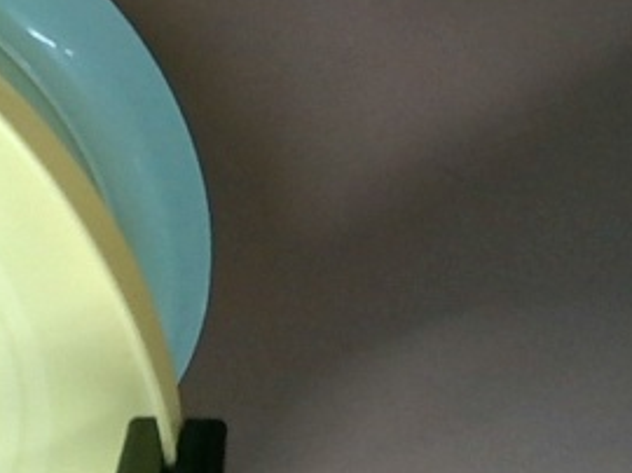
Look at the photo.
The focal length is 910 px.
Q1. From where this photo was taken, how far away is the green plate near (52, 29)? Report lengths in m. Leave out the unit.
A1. 0.186

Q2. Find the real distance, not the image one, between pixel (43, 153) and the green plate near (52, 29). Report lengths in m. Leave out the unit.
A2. 0.057

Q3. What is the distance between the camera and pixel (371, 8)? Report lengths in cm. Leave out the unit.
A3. 19.1

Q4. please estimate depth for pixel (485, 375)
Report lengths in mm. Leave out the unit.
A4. 229

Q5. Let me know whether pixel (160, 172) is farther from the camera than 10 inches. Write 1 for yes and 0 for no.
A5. 0

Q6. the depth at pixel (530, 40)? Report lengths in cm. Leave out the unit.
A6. 19.4

